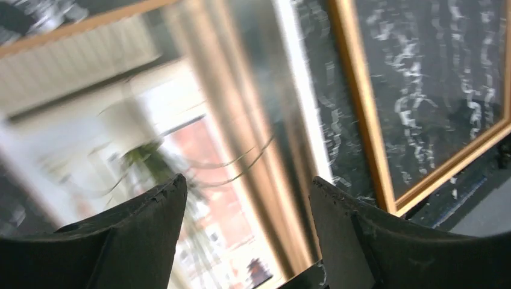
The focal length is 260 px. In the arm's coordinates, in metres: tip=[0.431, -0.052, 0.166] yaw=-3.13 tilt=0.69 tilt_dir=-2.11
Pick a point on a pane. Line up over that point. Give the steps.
Pane: at (435, 50)
Spot straight below the gripper: (195, 126)
Gap right in the picture ≈ 0.356 m
Gap up in the picture ≈ 0.083 m
Picture right, in the arm's axes = (cos(yaw), sin(yaw)) = (cos(-3.13), sin(-3.13)) = (-1.000, -0.012)
Picture up, in the arm's axes = (-sin(yaw), cos(yaw)) = (0.012, -1.000)
Move = gap right × picture right + gap up × picture up = 0.356 × (-1.000, -0.012) + 0.083 × (0.012, -1.000) = (-0.355, -0.087) m
Goal = tip + move = (0.431, -0.052) + (-0.355, -0.087) = (0.076, -0.139) m
Distance to move = √((-0.355)² + (-0.087)²) = 0.366 m
Lined up before moving (within 0.02 m)? 0.366 ≥ 0.02, so no
